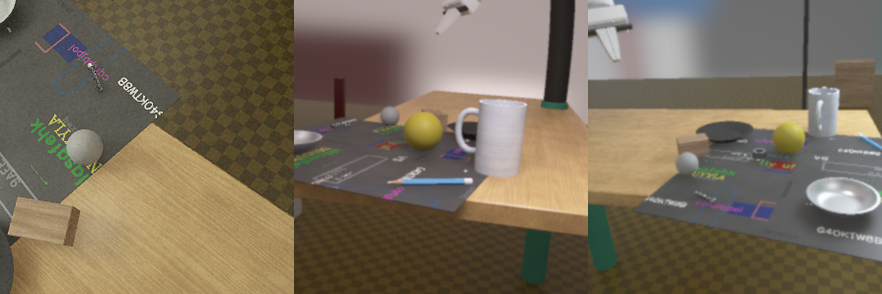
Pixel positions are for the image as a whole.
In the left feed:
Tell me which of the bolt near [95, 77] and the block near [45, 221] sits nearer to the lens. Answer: Out of the bolt near [95, 77] and the block near [45, 221], closest to the camera is the block.
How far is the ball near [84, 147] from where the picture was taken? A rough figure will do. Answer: Along the camera's viewing axis, the ball near [84, 147] is 327 mm out.
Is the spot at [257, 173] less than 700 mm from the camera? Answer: No.
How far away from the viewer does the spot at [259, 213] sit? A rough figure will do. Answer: Measured from the camera, the spot at [259, 213] is 341 mm away.
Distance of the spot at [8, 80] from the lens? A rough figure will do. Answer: The scene depth at the spot at [8, 80] is 408 mm.
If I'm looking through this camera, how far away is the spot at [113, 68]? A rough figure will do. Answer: The spot at [113, 68] appears at a camera distance of 410 mm.
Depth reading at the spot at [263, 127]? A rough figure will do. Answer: The distance from the camera to the spot at [263, 127] is 1073 mm.
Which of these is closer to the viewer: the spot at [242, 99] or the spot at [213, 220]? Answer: Looking at the spot at [242, 99] and the spot at [213, 220], the camera sits closer to the spot at [213, 220].
